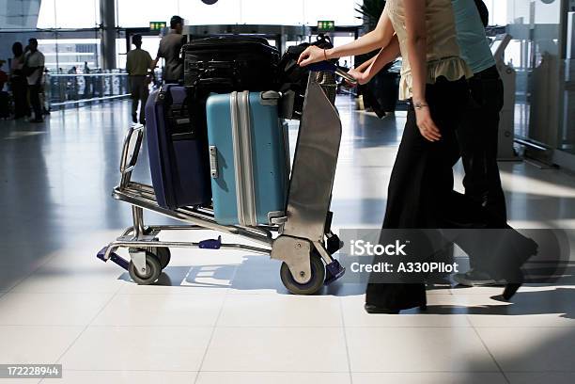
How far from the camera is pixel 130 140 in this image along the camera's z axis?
3.57 metres

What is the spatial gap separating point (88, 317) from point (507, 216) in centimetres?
275

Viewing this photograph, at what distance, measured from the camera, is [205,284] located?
3580 millimetres

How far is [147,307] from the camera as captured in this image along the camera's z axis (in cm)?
323

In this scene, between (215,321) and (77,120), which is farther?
(77,120)

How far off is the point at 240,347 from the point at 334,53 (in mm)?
1117

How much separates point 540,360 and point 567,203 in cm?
306

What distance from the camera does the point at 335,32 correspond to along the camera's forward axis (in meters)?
25.5

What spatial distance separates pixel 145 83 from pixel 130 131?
1040cm

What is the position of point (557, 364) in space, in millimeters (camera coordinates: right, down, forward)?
(807, 515, 2572)

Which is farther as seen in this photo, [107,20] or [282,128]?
[107,20]

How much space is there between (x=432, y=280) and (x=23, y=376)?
5.85 feet

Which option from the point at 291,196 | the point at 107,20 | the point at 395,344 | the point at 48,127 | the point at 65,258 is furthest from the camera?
the point at 107,20

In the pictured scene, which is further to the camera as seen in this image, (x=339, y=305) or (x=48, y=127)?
(x=48, y=127)

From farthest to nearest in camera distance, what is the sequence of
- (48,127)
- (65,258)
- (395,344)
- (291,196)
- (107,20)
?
(107,20)
(48,127)
(65,258)
(291,196)
(395,344)

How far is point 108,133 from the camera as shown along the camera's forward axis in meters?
11.6

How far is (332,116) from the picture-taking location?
3219mm

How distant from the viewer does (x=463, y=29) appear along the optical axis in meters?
3.26

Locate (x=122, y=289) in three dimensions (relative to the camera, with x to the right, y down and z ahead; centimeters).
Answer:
(-67, 40, 350)

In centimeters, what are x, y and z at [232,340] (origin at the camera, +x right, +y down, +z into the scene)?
(-18, 49, 283)

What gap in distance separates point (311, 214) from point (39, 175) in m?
4.36

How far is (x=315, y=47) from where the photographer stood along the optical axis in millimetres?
3166

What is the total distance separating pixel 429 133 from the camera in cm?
289
